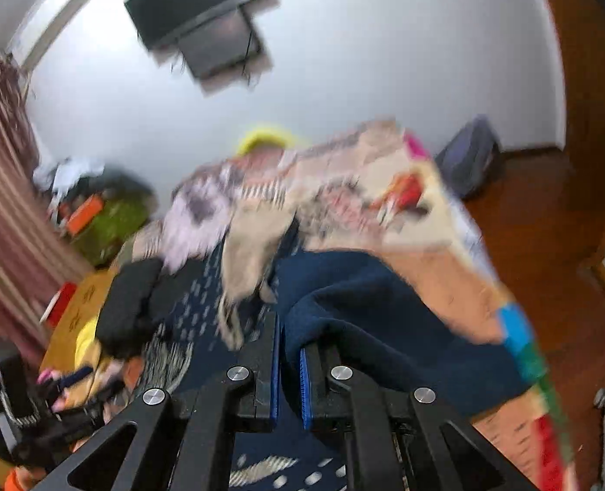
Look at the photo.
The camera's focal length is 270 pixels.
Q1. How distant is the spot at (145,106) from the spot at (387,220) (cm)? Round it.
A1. That's roughly 156 cm.

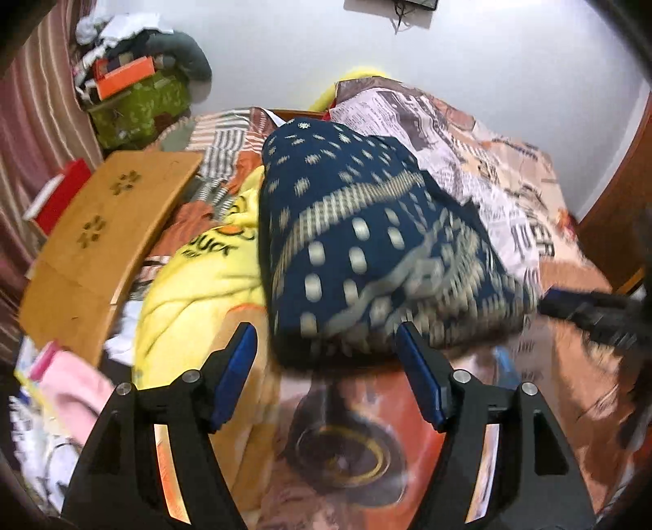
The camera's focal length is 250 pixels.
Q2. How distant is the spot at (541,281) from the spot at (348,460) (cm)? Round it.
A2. That's roughly 33 cm.

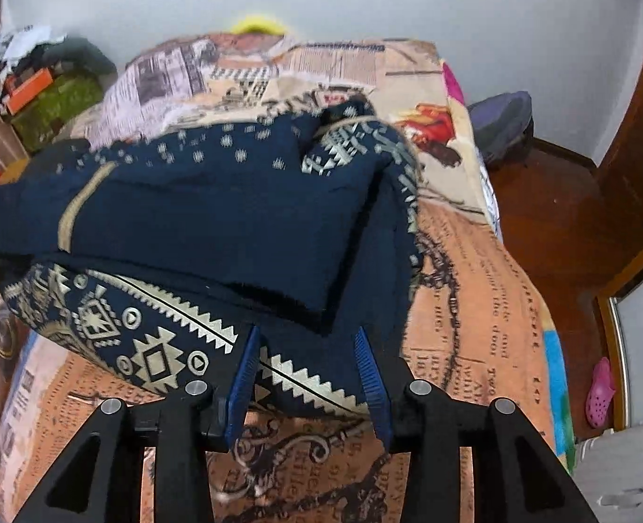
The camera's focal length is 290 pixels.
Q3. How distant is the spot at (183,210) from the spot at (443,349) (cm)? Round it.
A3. That's roughly 17 cm.

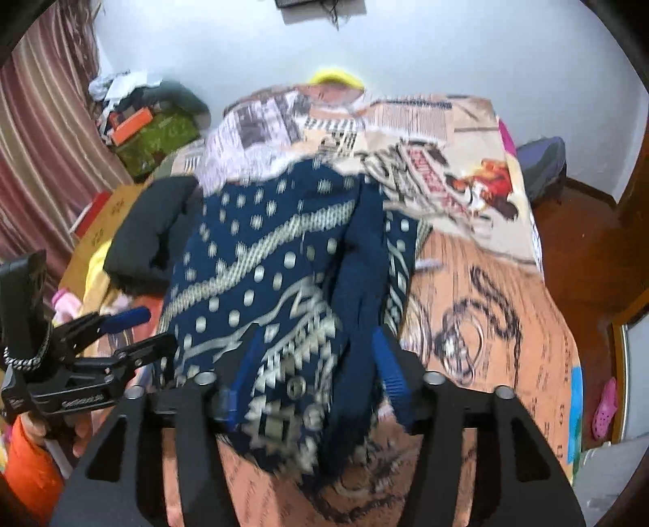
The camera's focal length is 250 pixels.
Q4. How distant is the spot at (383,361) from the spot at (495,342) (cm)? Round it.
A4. That's roughly 14 cm.

